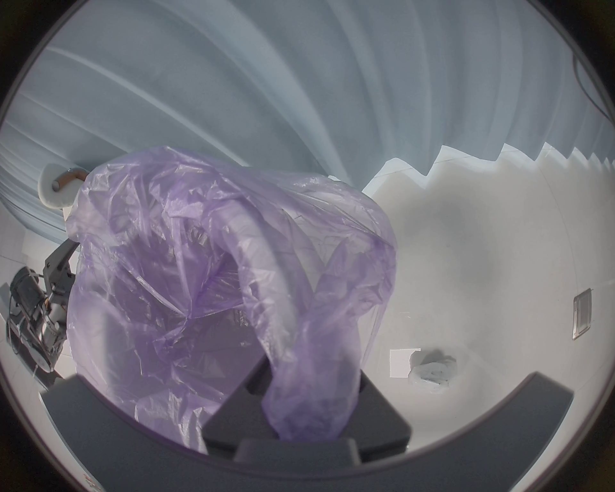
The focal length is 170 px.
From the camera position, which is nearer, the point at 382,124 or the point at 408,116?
the point at 408,116

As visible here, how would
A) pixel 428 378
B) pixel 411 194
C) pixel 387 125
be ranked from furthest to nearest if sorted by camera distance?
pixel 411 194 → pixel 387 125 → pixel 428 378

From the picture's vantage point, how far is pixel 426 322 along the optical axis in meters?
0.313

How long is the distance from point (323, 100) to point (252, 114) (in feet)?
0.497

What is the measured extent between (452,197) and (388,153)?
0.719 ft

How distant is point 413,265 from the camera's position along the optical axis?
36.8 cm

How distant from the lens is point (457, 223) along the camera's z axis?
0.327m

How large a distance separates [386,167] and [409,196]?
113 mm

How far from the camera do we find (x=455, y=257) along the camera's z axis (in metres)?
0.314

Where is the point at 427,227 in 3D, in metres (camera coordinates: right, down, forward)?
(0.314, -0.049, 0.372)

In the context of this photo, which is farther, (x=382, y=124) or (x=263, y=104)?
(x=382, y=124)

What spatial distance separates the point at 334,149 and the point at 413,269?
0.340 meters

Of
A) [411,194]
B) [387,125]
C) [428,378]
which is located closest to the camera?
[428,378]

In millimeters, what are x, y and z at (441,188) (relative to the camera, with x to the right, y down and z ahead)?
(377, -160, 368)

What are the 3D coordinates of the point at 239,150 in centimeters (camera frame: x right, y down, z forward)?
(-15.0, -21.2, 32.1)

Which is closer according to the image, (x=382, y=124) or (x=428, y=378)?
(x=428, y=378)

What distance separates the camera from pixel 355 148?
350 mm

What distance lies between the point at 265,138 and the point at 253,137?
0.027m

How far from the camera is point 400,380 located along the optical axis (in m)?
0.301

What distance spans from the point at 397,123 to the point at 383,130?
0.039 metres

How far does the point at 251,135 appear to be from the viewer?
0.310 metres

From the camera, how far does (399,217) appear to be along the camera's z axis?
420mm

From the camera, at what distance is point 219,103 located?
23.0cm
